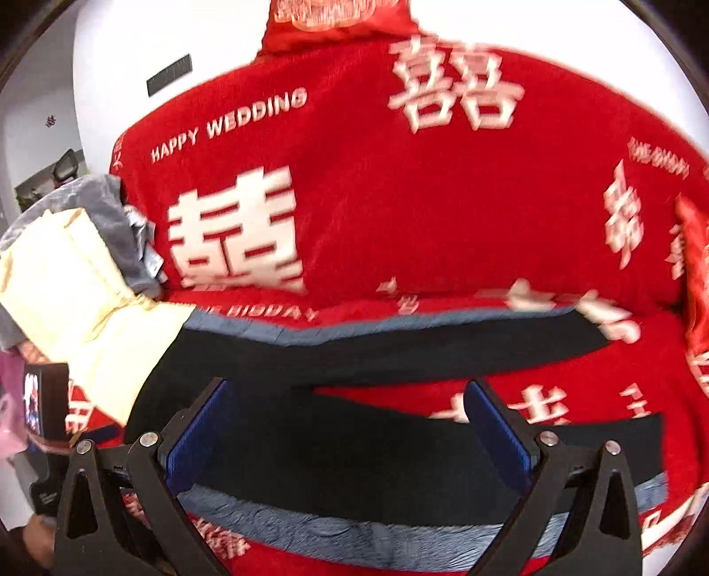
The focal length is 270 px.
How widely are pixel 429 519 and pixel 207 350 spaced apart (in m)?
0.40

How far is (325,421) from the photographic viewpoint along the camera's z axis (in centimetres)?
29.9

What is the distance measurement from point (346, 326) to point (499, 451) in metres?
0.42

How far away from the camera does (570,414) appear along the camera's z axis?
24.8 cm

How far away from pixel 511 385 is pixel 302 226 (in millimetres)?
488

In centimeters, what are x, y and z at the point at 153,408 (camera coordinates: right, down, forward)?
(-28.3, 15.5, 30.1)

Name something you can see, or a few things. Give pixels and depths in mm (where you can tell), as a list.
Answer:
- lit screen (33,401)
- red sofa backrest (399,213): 497 mm

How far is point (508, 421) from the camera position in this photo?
0.247 feet

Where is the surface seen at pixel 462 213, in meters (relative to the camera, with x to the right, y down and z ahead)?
(0.217, -0.167, 0.470)

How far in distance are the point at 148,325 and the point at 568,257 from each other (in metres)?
0.93

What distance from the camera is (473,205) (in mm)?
460

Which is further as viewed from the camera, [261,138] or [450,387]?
[261,138]

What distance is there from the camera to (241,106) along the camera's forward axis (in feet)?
1.53

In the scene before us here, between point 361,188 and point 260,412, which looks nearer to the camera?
point 260,412

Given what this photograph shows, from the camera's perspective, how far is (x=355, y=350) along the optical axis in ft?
1.35

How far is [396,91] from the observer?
41.8cm

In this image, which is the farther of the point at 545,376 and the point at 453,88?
the point at 453,88

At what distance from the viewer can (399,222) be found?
1.648 ft
